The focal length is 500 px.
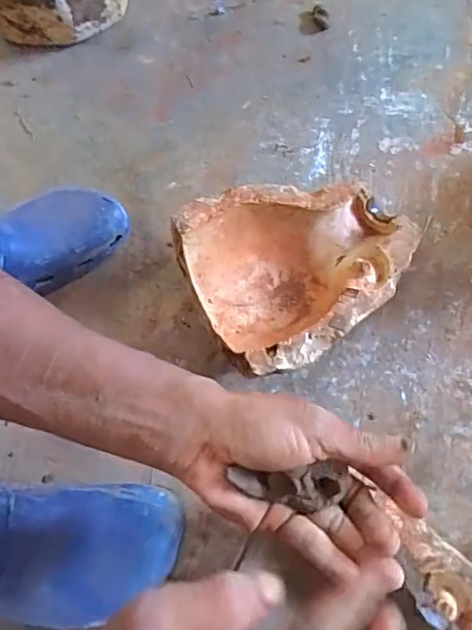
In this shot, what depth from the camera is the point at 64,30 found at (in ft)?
2.25

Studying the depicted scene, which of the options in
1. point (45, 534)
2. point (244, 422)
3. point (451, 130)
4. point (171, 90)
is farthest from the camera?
point (171, 90)

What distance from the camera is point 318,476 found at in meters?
0.32

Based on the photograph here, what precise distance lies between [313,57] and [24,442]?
0.59 m

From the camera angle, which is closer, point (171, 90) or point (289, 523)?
point (289, 523)

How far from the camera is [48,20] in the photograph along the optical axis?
0.67 meters

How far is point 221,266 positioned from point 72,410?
253 mm

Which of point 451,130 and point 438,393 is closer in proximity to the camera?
point 438,393

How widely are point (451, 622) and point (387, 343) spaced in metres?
0.25

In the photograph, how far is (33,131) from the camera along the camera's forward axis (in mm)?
699

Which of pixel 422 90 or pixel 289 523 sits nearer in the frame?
pixel 289 523

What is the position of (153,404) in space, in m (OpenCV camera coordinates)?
(-0.047, 0.053, 0.324)

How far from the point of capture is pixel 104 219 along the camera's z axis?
1.881 ft

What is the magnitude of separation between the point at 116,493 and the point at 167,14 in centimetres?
65.5

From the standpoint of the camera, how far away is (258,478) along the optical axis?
0.33m

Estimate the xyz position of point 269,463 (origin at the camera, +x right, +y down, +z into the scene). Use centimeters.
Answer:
(2.2, 8.7, 31.0)

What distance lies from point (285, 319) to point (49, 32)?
525 mm

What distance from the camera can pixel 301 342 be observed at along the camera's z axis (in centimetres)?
46.1

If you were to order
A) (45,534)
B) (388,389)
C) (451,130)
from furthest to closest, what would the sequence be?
(451,130)
(388,389)
(45,534)

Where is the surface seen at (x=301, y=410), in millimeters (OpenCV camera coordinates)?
(43, 58, 319)

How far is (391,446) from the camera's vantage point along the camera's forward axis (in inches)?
12.22

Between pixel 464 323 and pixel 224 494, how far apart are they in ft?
1.13

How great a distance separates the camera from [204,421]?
321mm
